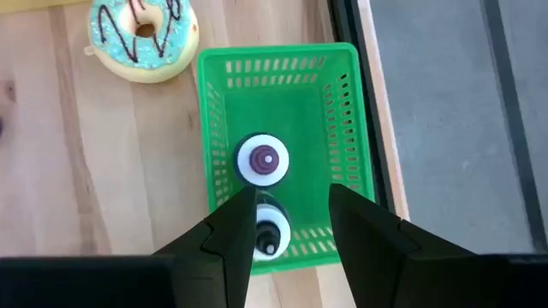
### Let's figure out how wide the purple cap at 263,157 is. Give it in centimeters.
around 1.4 cm

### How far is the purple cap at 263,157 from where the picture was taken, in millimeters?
around 140 mm

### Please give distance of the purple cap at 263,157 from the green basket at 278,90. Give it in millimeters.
around 119 mm

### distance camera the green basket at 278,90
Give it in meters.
around 0.244 m

